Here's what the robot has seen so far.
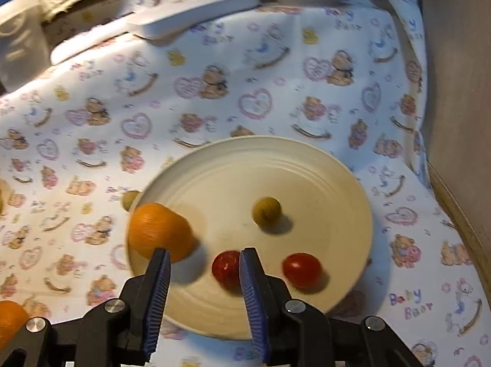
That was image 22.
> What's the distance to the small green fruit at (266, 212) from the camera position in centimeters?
20.6 centimeters
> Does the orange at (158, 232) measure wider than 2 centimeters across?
yep
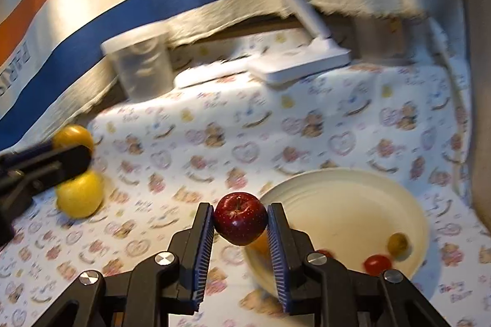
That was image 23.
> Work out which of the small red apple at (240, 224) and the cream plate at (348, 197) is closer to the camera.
the small red apple
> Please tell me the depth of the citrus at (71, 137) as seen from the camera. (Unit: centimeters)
13.0 centimeters
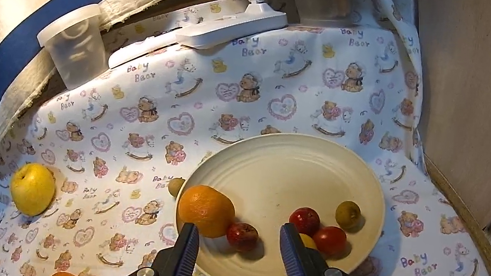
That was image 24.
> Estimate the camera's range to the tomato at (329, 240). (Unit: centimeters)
16.9 centimeters
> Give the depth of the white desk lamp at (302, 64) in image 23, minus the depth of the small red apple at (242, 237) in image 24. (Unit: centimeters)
10.1 centimeters
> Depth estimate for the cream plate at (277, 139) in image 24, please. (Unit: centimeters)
28.3 centimeters
